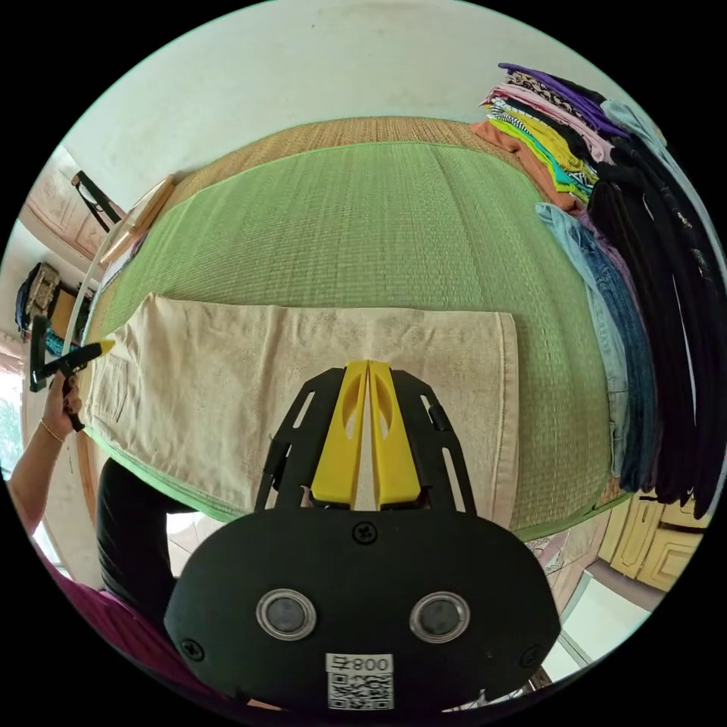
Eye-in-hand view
The camera is separated from the point at (x=251, y=426) by 24 cm.
Measured from the camera, the point at (x=397, y=262) sits behind the point at (x=488, y=463) by 8 cm.
The segment joining the point at (x=230, y=278) and the point at (x=229, y=433) has a length of 26 cm.
The point at (x=230, y=278) has a depth from the camera of 31 cm.
The distance from the camera to the point at (x=354, y=261) exceeds that to the point at (x=229, y=433) by 5 cm.
From the lens, the point at (x=463, y=280) is about 27 cm away.
